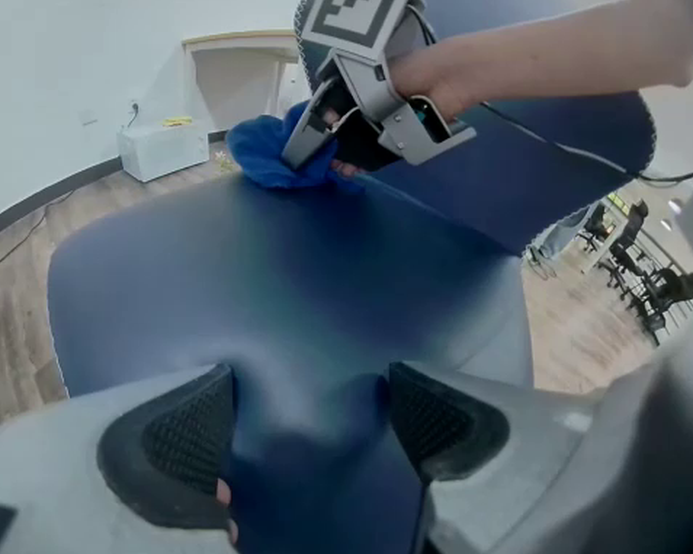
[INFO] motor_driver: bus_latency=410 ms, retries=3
**What's the length of the vector from the seat at (285,285) to the surface at (432,109) (inches)? Round it. Leave out the unit.**
7

**Which has the larger distance to the camera, the seat at (285,285) or the surface at (384,268)?**
surface at (384,268)

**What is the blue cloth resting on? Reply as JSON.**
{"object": "blue cloth", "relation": "on", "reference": "chair seat"}

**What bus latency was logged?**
410 ms

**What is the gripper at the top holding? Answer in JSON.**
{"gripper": "top", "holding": "blue cloth"}

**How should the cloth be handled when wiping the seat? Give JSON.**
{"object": "cloth", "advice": "Grip it firmly in a bunch and wipe with light, even pressure."}

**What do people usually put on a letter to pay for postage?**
A stamp

